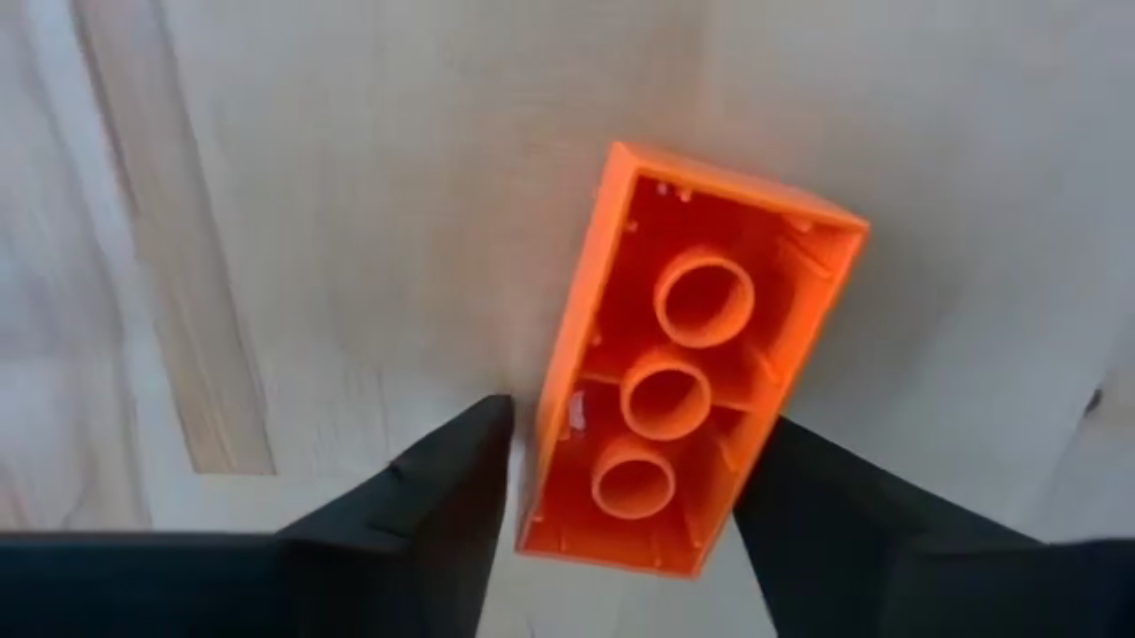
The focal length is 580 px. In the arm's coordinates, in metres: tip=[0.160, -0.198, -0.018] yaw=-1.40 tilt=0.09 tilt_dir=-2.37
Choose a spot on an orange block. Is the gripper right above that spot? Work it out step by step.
Orange block: at (683, 362)
Going straight down, the gripper lands at: (624, 424)
Error right in the image ≈ 0.005 m
Error up in the image ≈ 0.027 m
Image right, in the arm's axes = (cos(yaw), sin(yaw)) = (cos(-1.40), sin(-1.40)) = (0.170, -0.985)
Image up, in the arm's axes = (-sin(yaw), cos(yaw)) = (0.985, 0.170)
Move = error right × image right + error up × image up = 0.005 × (0.170, -0.985) + 0.027 × (0.985, 0.170) = (0.027, 0.000) m
New position = tip + move = (0.160, -0.198) + (0.027, 0.000) = (0.187, -0.198) m
Distance to move = √(0.027² + 0.000²) = 0.027 m
Lined up (within 0.02 m)? 0.027 ≥ 0.02, so no
